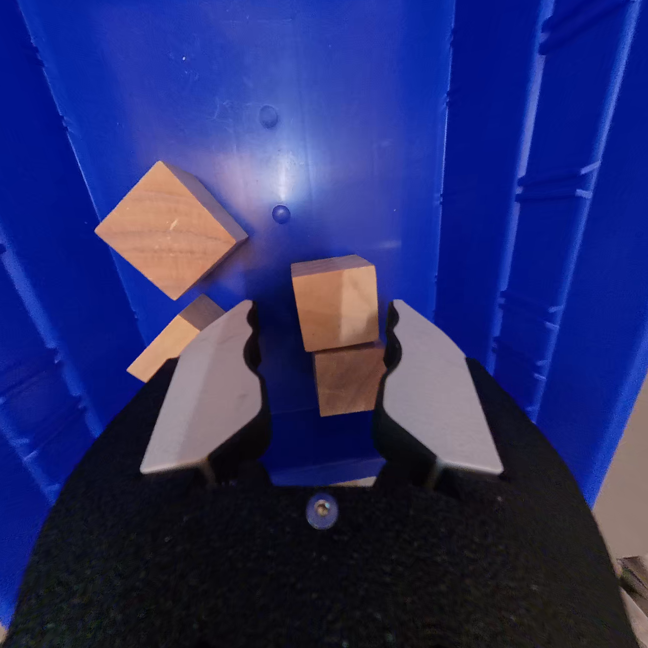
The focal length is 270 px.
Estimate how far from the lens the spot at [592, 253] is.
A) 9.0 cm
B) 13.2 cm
A

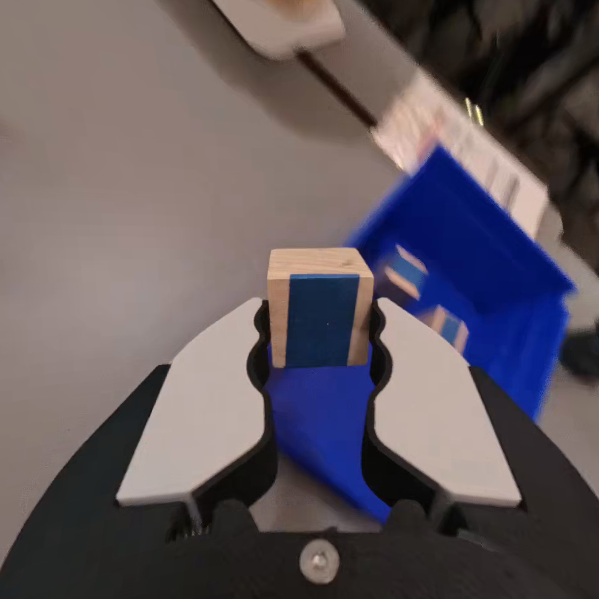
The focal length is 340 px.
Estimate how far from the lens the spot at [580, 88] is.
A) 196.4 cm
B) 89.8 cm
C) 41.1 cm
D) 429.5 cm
A

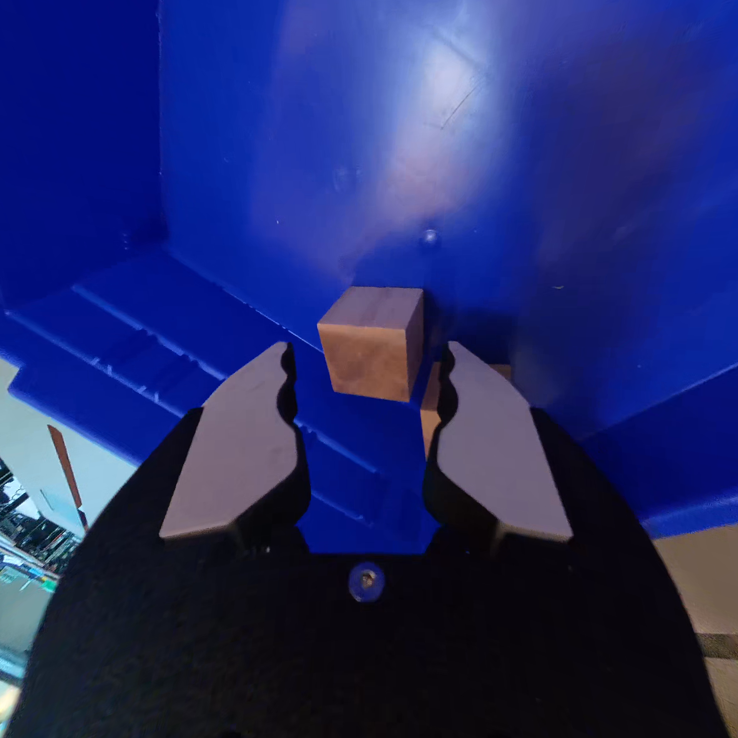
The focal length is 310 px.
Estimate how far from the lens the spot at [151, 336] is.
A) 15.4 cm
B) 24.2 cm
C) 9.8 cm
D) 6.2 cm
A

